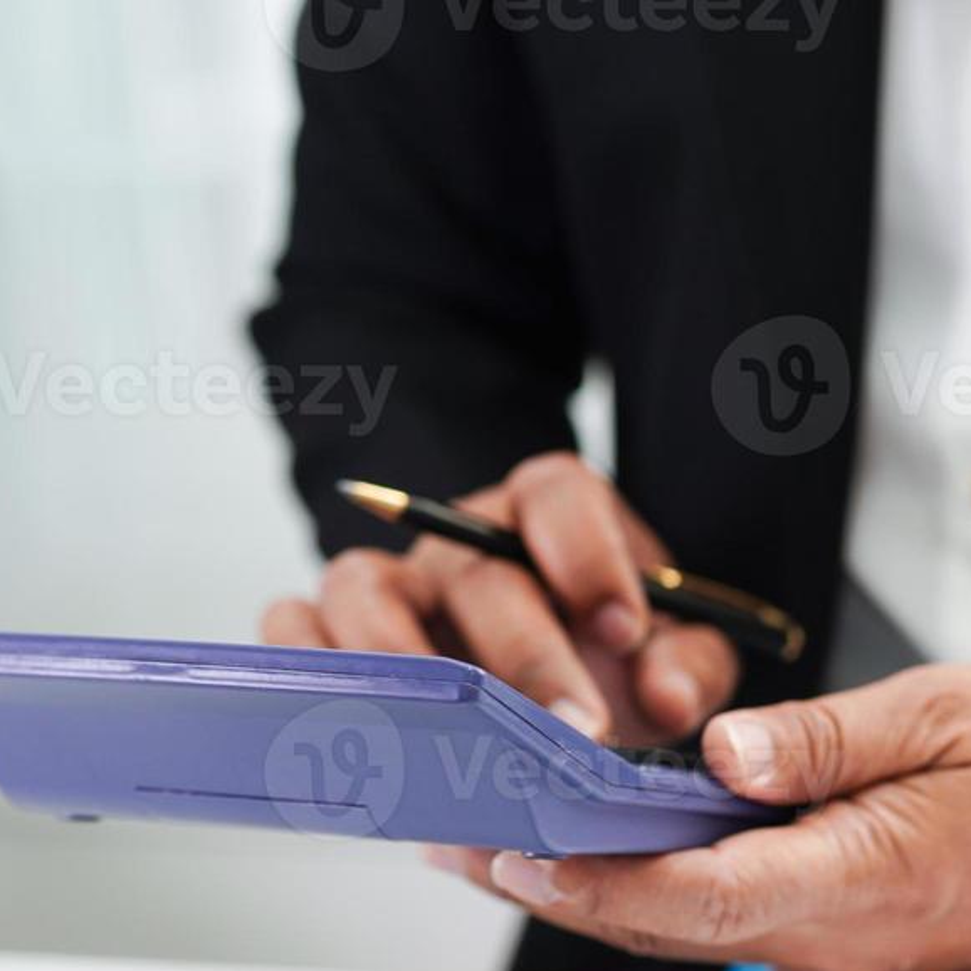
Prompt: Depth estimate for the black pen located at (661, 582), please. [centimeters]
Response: About 74 cm from the camera.

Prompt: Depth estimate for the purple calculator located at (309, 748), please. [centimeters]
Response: About 54 cm from the camera.

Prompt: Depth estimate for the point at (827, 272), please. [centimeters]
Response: About 78 cm from the camera.

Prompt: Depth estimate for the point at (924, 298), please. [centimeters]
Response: About 80 cm from the camera.

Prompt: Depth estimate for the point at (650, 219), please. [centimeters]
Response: About 80 cm from the camera.

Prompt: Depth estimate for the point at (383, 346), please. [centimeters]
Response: About 83 cm from the camera.

